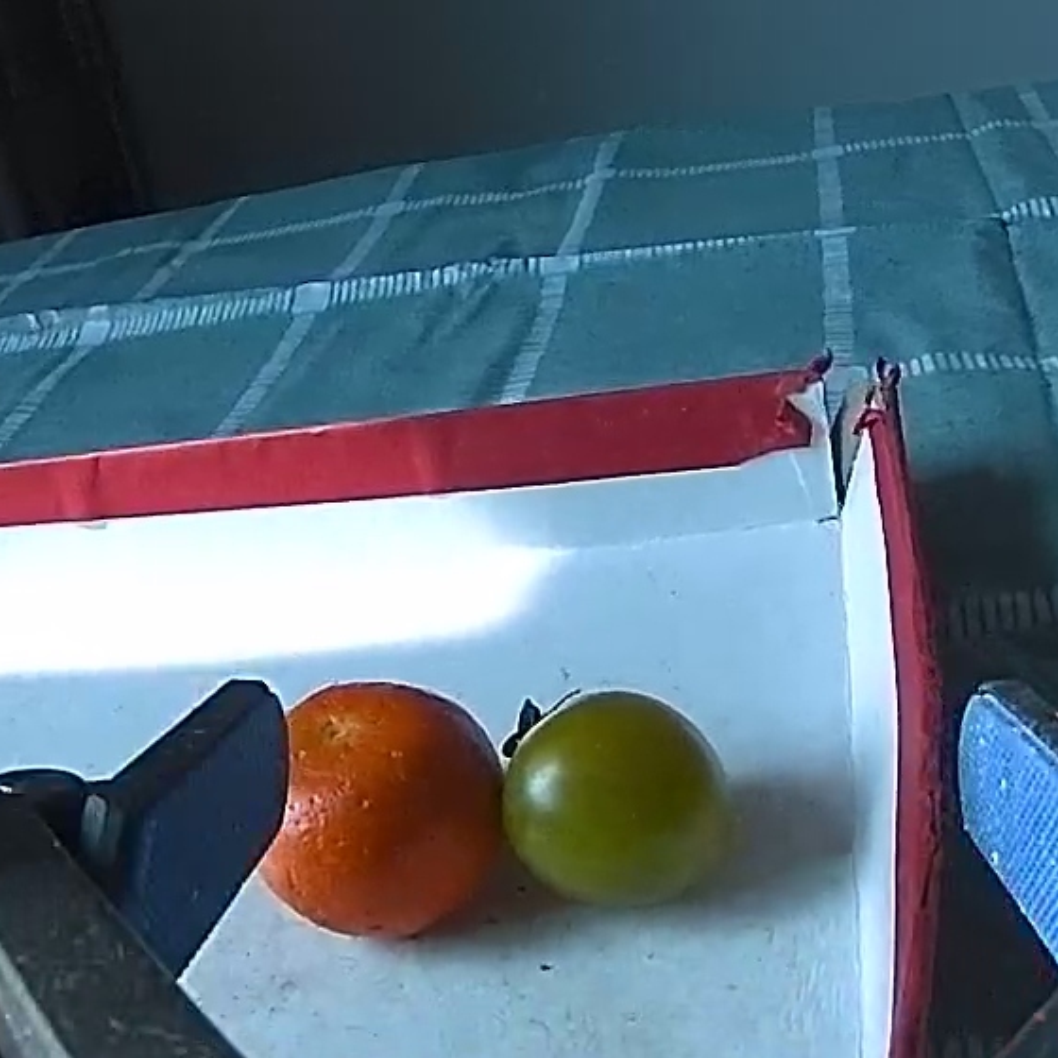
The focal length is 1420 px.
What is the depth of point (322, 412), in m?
0.42
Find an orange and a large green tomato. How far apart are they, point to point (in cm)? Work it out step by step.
Orange: pixel (393, 783), depth ≈ 21.2 cm
Large green tomato: pixel (614, 783), depth ≈ 20.8 cm
Offset in the image plane ≈ 3.5 cm
Depth offset = 21.2 - 20.8 = 0.4 cm
Distance = √(offset in the image plane² + depth offset²) = √(3.5² + 0.4²) = 3.5 cm
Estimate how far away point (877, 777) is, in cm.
22.9
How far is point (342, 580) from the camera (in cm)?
31.7
